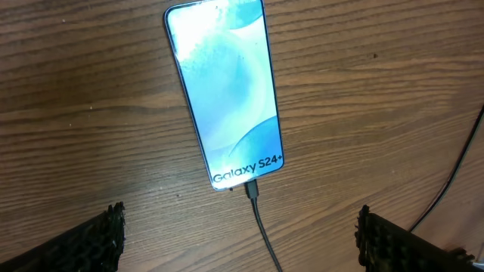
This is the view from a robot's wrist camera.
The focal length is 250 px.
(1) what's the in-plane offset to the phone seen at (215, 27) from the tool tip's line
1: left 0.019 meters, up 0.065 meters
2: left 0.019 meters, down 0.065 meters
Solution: 1: left 0.019 meters, up 0.065 meters
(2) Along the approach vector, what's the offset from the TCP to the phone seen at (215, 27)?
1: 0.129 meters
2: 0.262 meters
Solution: 1: 0.129 meters
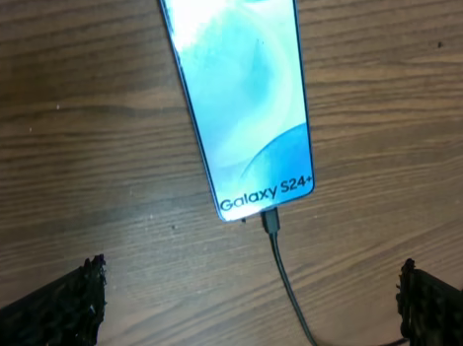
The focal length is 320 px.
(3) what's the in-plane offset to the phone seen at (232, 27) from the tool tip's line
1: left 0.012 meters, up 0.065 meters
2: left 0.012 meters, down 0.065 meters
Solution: 1: left 0.012 meters, up 0.065 meters
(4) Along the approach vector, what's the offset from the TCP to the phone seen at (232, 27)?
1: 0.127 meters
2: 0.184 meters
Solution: 1: 0.127 meters
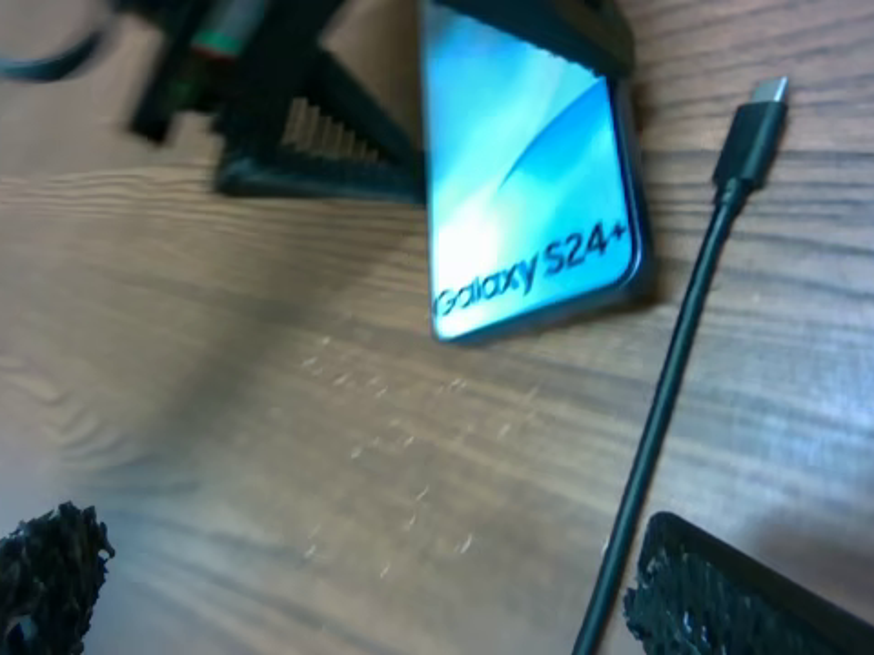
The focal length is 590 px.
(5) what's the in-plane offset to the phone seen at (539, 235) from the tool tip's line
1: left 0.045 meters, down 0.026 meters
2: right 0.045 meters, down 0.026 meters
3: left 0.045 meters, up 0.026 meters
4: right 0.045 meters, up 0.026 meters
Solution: 4: right 0.045 meters, up 0.026 meters
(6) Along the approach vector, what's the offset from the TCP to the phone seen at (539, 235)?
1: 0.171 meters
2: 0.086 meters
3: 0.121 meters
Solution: 2: 0.086 meters
